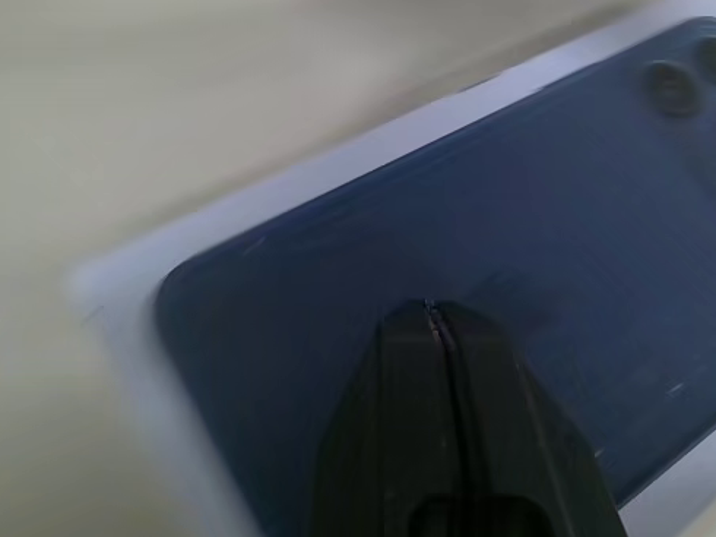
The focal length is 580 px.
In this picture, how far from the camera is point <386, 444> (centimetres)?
The camera is 6.2 cm from point <386, 444>.
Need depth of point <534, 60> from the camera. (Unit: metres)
0.136 m or so.
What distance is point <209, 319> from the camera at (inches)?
Somewhere near 3.7 in.
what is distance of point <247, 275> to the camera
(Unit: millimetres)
About 99 mm from the camera.
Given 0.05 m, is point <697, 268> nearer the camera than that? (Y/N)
N
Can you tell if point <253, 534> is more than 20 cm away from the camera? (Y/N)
N
